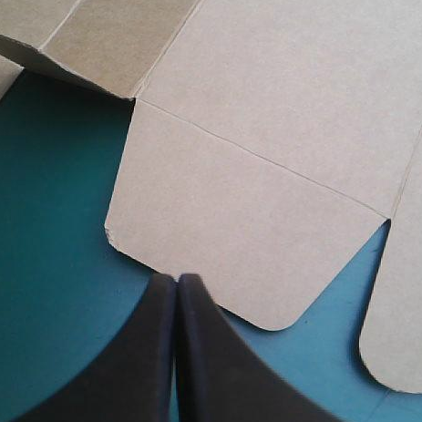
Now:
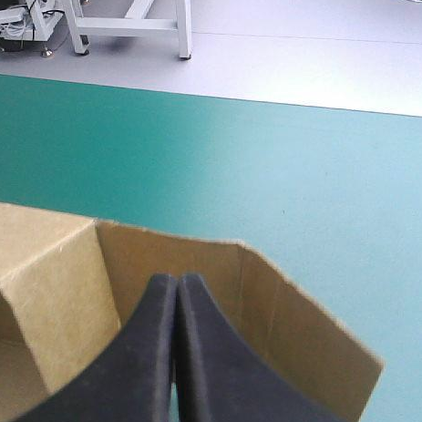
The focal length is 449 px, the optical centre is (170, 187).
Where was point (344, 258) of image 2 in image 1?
out of view
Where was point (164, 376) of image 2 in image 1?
on the gripper
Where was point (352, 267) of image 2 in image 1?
out of view
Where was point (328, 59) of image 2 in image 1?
out of view
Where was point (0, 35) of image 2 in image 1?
out of view
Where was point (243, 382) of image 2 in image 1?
on the gripper
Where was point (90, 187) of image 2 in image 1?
out of view
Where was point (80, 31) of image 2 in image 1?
out of view
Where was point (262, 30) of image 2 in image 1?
out of view
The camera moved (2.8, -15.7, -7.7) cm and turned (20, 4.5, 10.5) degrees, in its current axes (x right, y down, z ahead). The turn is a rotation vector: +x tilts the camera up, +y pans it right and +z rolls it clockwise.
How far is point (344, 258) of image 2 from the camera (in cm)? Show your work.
Match in image 1: out of view, so can't triangulate
Depth ≈ 50.1 cm
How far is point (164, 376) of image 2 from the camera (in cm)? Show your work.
Match in image 1: it moves with the camera, so can't triangulate
Depth ≈ 7.4 cm
